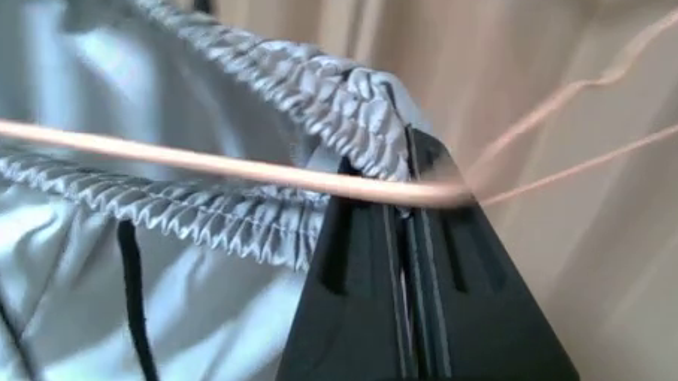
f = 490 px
- Of the two, the spot at pixel (599, 29) and the spot at pixel (598, 360), which is closest to the camera?
- The spot at pixel (599, 29) is nearer the lens.
- Which object lies further away from the lens, the spot at pixel (647, 335) or the spot at pixel (671, 171)?
- That's the spot at pixel (647, 335).
- Depth of the spot at pixel (598, 235) from the viewer (centimetres)?
- Around 66.7 cm.
- Where along the depth axis is the spot at pixel (633, 316), counting from the camera (centimetres)?
- 69.1 cm, roughly.
- How far are the spot at pixel (671, 171) and the spot at pixel (633, 316) from each other (centimetres)?
- approx 24.1 cm
- Roughly how far is the spot at pixel (598, 360) from the spot at pixel (635, 135) in the actual scene (centimetres)?
- About 40.0 cm.
- Quick one: depth of the spot at pixel (635, 135) (centimetres)?
- The spot at pixel (635, 135) sits about 56.8 cm away.
- how far apart the spot at pixel (647, 335) and the spot at pixel (599, 29)
Measure in centimetres.
- Around 45.0 cm.
